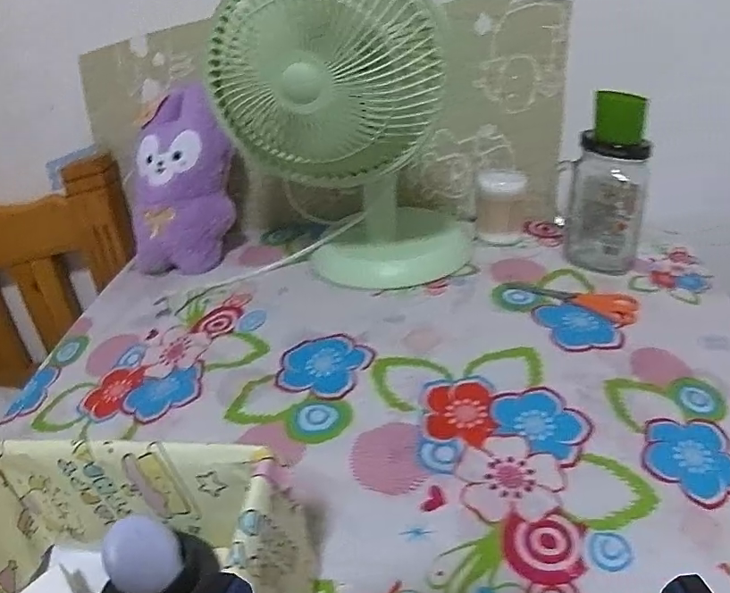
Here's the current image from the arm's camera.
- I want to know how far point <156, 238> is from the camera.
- 0.608 m
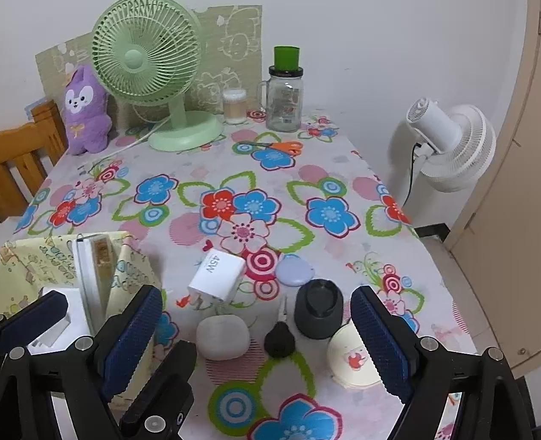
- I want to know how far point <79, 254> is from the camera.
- 0.172 m
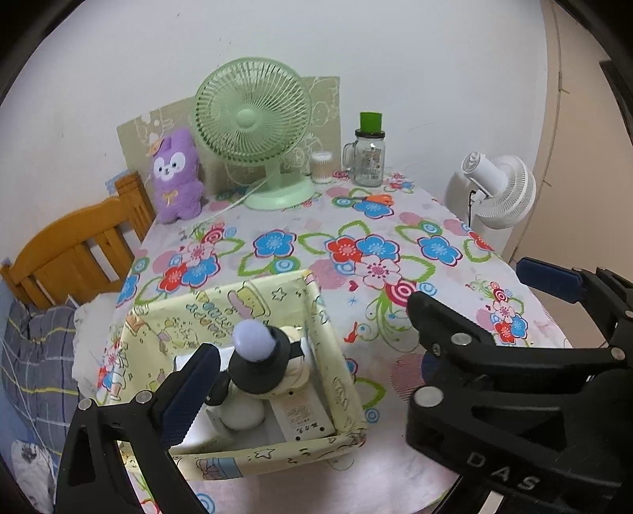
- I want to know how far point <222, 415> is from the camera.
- 0.188 m
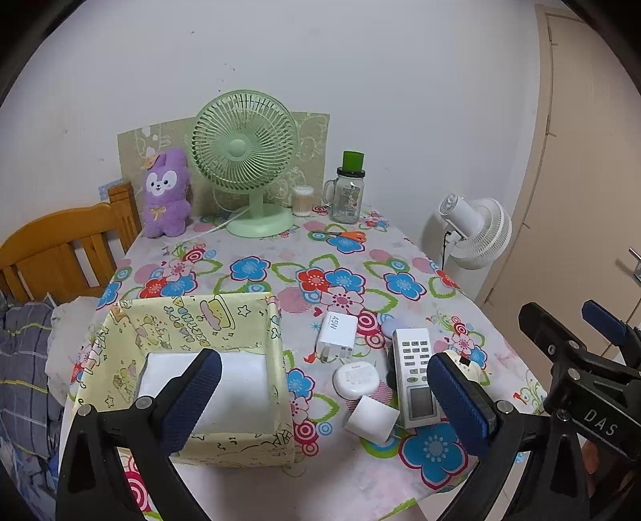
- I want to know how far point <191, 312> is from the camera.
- 0.233 m
